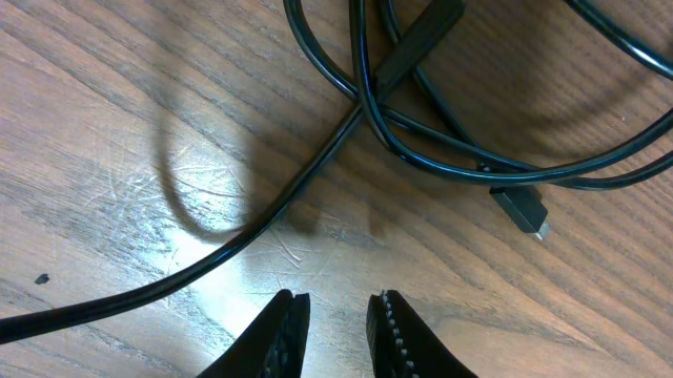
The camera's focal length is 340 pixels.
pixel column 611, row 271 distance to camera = 14 centimeters
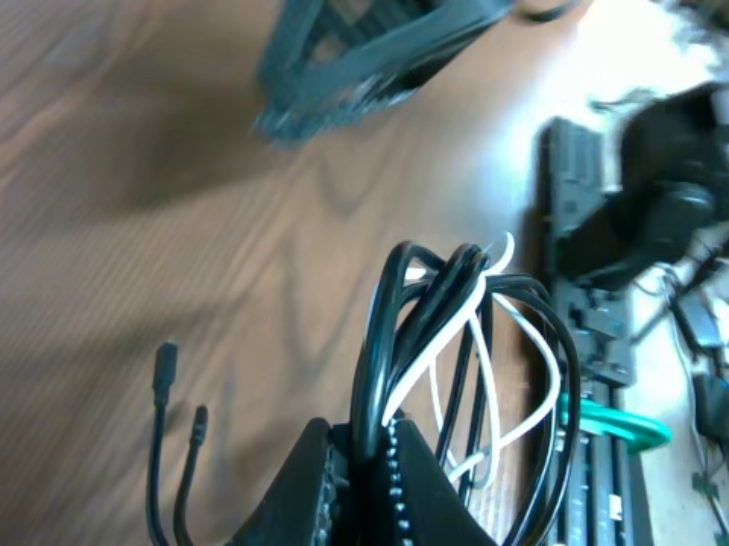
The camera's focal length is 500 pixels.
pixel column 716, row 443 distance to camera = 147 centimeters
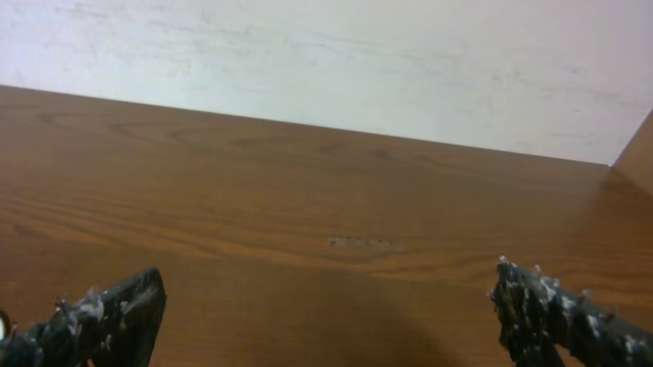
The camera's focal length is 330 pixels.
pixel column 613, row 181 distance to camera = 54 centimeters
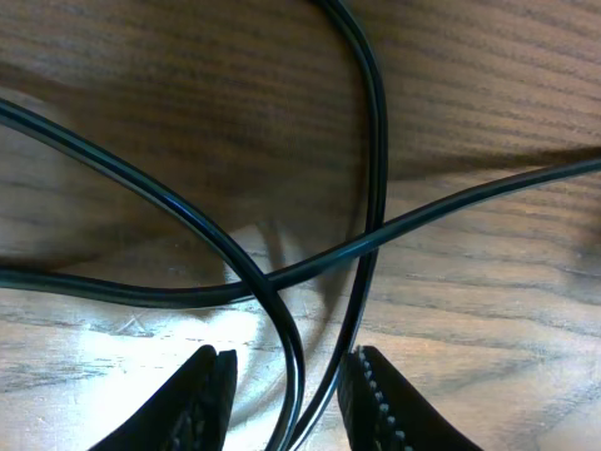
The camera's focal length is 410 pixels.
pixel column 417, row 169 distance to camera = 11 centimeters
